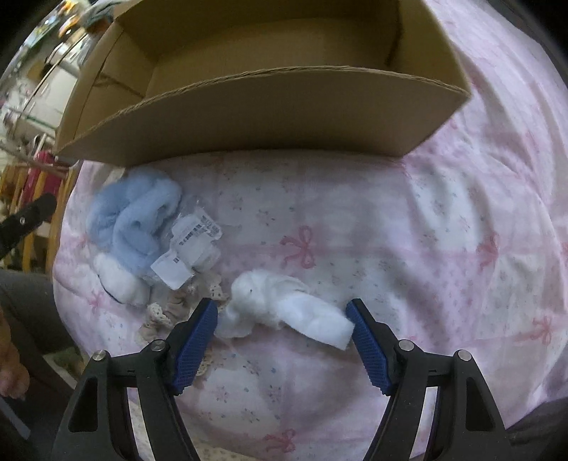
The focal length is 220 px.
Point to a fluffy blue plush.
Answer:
(136,216)

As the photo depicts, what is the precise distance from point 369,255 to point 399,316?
40 millimetres

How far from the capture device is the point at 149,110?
0.251ft

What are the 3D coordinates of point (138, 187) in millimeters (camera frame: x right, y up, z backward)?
(-105, 42, -131)

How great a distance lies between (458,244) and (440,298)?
0.034 m

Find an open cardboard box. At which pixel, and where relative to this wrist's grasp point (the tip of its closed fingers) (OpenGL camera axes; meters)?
(270, 117), offset (-0.007, 0.100, 0.034)

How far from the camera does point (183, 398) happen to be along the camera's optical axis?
0.113 metres

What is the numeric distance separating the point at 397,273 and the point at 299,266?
0.185 feet

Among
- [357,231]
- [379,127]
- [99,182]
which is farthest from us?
[99,182]

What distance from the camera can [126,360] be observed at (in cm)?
6.2

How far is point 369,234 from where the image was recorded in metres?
0.114

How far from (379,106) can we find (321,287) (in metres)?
0.098

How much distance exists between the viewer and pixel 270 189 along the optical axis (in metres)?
0.133

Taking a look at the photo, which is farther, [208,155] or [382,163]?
[208,155]

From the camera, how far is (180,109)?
0.081 meters

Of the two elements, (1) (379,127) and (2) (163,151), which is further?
(2) (163,151)

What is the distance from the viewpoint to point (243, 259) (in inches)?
5.25

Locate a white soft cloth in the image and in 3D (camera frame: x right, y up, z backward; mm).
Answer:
(284,309), at (1, -31, -103)

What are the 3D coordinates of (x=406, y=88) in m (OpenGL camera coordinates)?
(0.045, 0.058, -0.054)

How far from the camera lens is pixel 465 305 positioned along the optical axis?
0.308 feet
